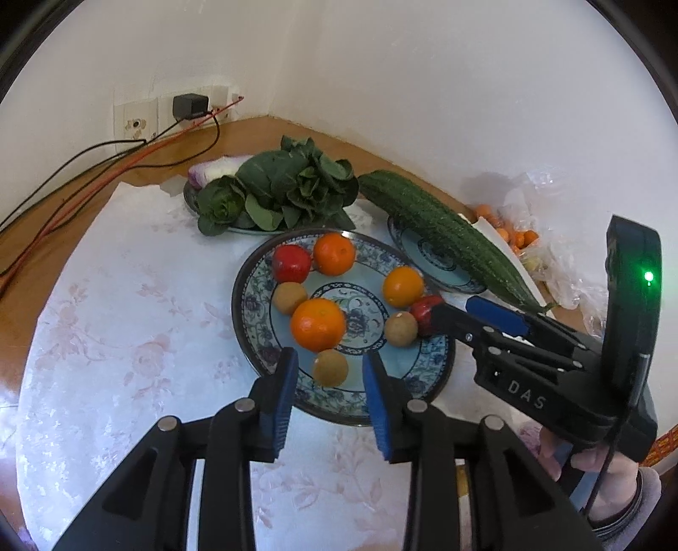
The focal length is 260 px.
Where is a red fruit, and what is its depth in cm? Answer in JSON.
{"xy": [290, 265], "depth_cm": 18.3}
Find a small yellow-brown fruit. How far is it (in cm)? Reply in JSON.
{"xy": [290, 293], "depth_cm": 17.4}
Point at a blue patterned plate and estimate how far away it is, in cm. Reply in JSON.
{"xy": [441, 268], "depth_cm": 27.8}
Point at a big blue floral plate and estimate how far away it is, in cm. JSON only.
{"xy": [422, 364], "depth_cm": 18.3}
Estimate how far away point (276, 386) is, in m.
0.090
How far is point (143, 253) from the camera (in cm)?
18.7
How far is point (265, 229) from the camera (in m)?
0.205
